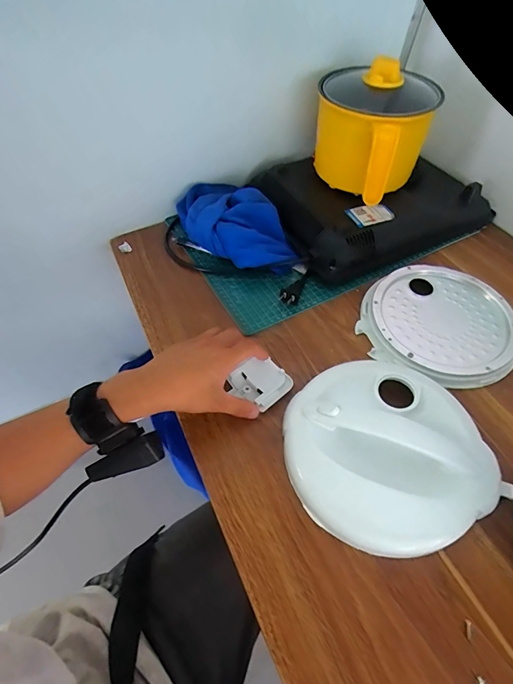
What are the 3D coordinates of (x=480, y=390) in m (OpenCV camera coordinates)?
(0.267, 0.058, 0.456)

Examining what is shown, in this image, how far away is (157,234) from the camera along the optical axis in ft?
2.130

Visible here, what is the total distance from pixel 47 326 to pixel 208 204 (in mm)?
411

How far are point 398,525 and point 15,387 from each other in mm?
815

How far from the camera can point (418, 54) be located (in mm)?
682

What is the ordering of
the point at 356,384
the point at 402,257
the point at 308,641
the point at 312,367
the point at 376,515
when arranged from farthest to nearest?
the point at 402,257 → the point at 312,367 → the point at 356,384 → the point at 376,515 → the point at 308,641

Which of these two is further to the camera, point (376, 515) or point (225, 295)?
point (225, 295)

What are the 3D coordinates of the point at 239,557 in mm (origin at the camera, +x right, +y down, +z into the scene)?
(-16, 200, 355)

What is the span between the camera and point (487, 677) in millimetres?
299

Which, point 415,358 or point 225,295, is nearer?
point 415,358

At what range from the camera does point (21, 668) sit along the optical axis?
277 millimetres

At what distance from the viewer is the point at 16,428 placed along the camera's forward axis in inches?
13.75

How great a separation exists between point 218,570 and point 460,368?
0.383m

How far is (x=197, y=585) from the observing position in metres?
0.459

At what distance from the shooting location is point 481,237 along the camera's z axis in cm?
64.0

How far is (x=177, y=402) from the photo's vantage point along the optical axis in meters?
0.375

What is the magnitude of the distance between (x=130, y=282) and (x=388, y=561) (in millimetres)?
477

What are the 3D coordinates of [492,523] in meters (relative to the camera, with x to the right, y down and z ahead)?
(0.227, 0.175, 0.369)

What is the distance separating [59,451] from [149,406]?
0.088 m

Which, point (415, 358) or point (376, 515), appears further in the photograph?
point (415, 358)

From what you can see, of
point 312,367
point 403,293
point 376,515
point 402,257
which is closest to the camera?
point 376,515

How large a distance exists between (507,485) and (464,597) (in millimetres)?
118

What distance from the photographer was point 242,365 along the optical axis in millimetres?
466
